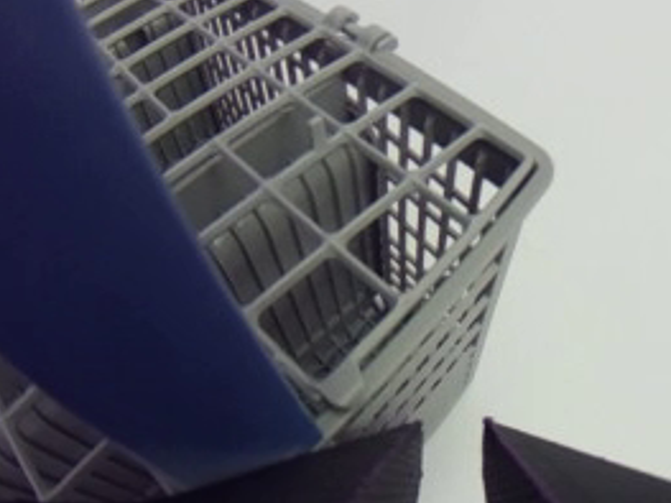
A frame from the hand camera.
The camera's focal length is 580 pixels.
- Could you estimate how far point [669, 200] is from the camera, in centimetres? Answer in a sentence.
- The distance from the camera to point [669, 200] is 23.5 centimetres.
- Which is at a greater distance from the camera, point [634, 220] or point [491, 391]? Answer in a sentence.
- Of point [634, 220] and point [491, 391], the more distant from the viewpoint is point [634, 220].
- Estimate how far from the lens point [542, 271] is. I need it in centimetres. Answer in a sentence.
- From where the picture was taken, point [542, 271] is about 22.3 centimetres away.
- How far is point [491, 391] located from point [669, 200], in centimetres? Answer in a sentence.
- The 3D distance between point [491, 391] and point [669, 200] comes to 12.9 centimetres.
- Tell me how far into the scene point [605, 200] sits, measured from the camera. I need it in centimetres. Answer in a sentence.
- Seen from the camera, point [605, 200] lies at a depth of 23.9 centimetres.
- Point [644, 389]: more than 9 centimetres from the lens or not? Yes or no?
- Yes.
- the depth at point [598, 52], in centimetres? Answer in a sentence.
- Point [598, 52] has a depth from the camera of 29.5 centimetres.
